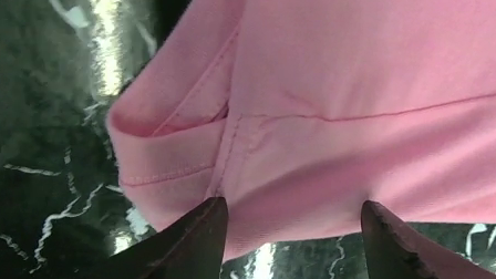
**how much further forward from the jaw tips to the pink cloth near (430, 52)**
2.7 centimetres

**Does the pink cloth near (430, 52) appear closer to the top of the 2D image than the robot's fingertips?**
yes

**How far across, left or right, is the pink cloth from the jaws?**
4.2 centimetres right

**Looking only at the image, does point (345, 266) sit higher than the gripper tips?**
no

